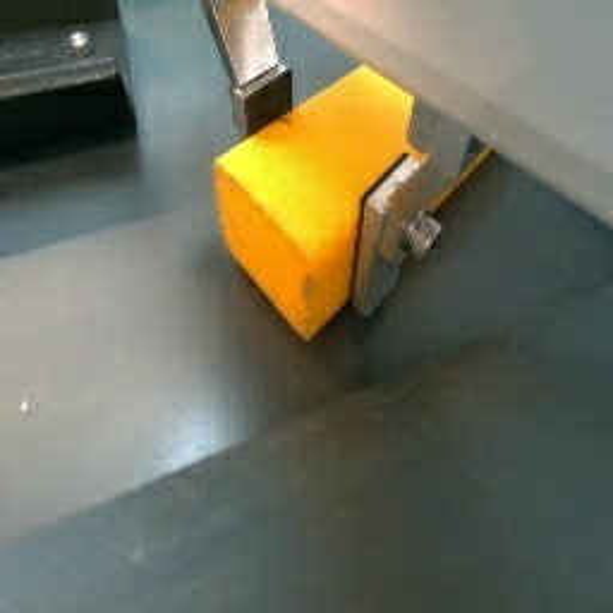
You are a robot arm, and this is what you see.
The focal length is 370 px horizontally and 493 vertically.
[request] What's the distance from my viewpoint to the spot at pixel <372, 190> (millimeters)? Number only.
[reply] 115
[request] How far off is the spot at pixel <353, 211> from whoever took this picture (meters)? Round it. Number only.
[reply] 0.12
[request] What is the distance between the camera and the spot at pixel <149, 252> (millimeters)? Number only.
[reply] 154
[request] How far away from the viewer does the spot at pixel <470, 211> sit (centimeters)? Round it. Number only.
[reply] 17
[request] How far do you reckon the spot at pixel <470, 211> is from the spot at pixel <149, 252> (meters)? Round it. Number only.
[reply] 0.14
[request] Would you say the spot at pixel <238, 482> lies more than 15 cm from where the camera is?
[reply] Nope.
